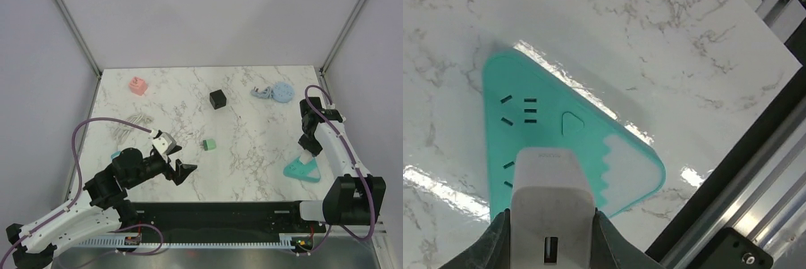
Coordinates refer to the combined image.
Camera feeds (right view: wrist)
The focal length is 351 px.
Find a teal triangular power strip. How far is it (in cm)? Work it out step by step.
Pixel: (541, 108)
Opposite edges: (486, 133), (630, 131)
Apparent span = √((630 - 486)² + (133 - 131)²) = 144 px
Real span ≈ 9.1 cm
Depth = focal length · real span / apparent span = 351 · 9.1 / 144 = 22.2 cm
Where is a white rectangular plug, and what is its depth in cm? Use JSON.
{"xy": [550, 180], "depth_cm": 13.6}
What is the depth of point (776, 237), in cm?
32.8
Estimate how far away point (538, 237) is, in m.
0.133
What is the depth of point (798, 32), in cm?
27.9
